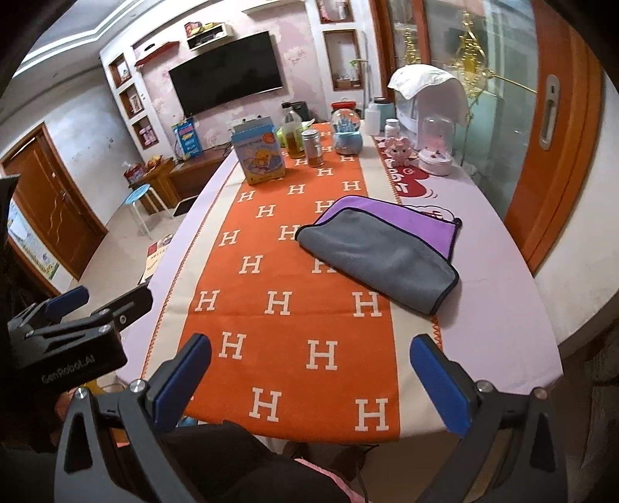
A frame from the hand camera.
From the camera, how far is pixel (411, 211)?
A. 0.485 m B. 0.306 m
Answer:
A
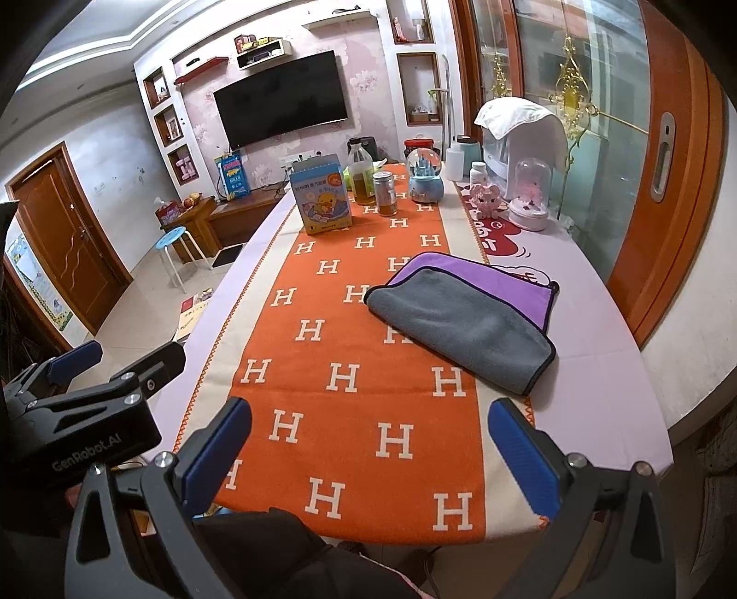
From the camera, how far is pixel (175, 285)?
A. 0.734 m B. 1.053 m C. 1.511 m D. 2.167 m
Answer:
D
